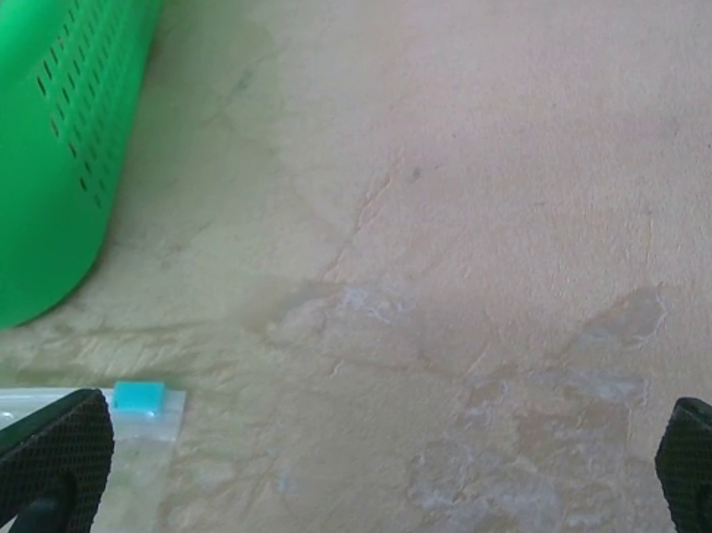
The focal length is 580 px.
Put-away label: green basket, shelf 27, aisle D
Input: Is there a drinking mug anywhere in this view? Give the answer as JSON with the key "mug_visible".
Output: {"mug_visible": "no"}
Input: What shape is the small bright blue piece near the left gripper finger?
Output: It is a small rectangle.
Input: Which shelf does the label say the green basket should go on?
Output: Shelf 27
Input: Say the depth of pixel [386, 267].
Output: 19.1 cm
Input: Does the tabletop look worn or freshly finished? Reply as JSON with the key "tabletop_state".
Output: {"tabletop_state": "worn"}
